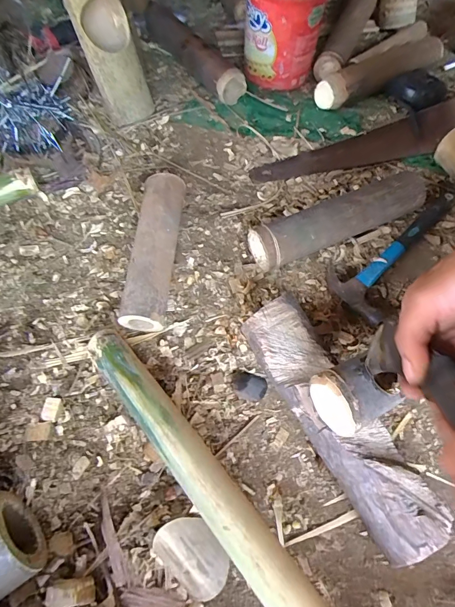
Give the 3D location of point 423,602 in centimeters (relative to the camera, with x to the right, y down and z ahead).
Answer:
(18.2, 27.7, 34.3)

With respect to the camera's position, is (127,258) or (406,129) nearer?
(127,258)

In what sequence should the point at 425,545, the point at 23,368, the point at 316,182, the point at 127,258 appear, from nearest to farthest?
1. the point at 425,545
2. the point at 23,368
3. the point at 127,258
4. the point at 316,182

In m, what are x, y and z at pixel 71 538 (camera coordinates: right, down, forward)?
(-0.155, 0.233, 0.366)

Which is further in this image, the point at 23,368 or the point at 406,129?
the point at 406,129

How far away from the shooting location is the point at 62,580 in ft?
1.117

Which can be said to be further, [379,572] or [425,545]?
[379,572]

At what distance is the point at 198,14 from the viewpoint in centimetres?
78.4

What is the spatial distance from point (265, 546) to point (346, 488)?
10.4 centimetres

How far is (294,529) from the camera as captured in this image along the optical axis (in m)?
0.366

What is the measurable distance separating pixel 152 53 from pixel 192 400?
67.5cm

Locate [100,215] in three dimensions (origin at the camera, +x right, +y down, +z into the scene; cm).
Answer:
(-18.8, -13.0, 55.0)

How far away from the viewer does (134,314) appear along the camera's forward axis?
42.7 centimetres

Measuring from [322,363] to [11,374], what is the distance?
0.366 meters

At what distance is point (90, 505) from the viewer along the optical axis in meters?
0.384

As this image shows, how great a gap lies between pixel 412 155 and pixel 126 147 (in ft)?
1.531

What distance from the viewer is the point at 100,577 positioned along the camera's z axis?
35.2cm

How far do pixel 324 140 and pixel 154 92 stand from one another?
1.034 ft

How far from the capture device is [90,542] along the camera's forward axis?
0.368 metres

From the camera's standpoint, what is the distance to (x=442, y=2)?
907mm

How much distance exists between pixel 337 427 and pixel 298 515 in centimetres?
10.4

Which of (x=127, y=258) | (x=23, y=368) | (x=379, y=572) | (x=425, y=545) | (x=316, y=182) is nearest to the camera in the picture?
(x=425, y=545)

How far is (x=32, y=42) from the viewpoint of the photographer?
26.67 inches
